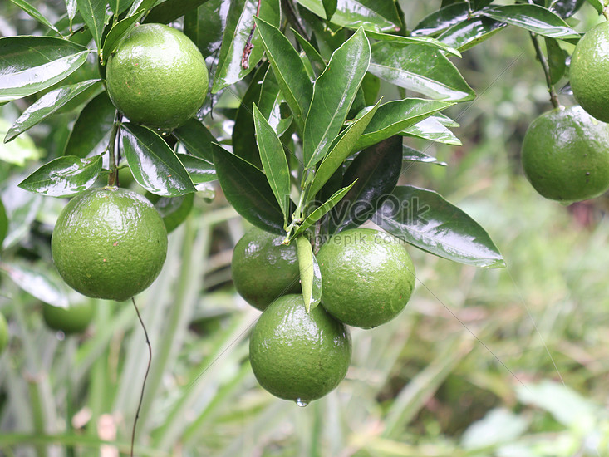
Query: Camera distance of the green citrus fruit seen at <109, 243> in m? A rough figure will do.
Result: roughly 0.46 meters
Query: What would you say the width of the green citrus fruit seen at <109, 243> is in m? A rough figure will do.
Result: roughly 0.06 meters
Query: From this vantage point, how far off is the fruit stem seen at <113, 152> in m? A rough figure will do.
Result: roughly 0.48 meters
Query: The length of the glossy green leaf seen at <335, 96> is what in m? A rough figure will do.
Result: roughly 0.08 meters
